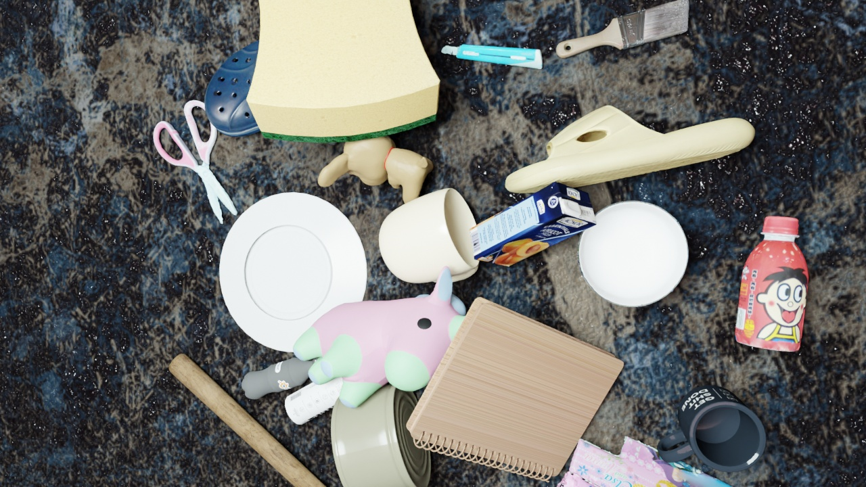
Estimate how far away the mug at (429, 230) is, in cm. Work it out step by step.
Endpoints: (378, 237), (471, 237)
Real size: about 10.9 cm
Size in pixels = 471 - 378 = 93 px
Focal length: about 620 px
Depth = focal length * real size / size in pixels = 620 * 10.9 / 93 = 72.7 cm
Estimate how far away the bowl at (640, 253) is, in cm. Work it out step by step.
Endpoints: (578, 253), (688, 253)
Real size: about 12.2 cm
Size in pixels = 688 - 578 = 110 px
Depth = focal length * real size / size in pixels = 620 * 12.2 / 110 = 68.8 cm
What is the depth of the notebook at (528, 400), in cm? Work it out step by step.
Endpoints: (550, 326), (475, 463)
Real size: about 16.9 cm
Size in pixels = sqrt((550 - 475)^2 + (463 - 326)^2) = 156 px
Depth = focal length * real size / size in pixels = 620 * 16.9 / 156 = 67.2 cm
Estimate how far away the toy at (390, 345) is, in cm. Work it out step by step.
Endpoints: (299, 359), (461, 302)
Real size: about 19.8 cm
Size in pixels = sqrt((461 - 299)^2 + (359 - 302)^2) = 172 px
Depth = focal length * real size / size in pixels = 620 * 19.8 / 172 = 71.4 cm
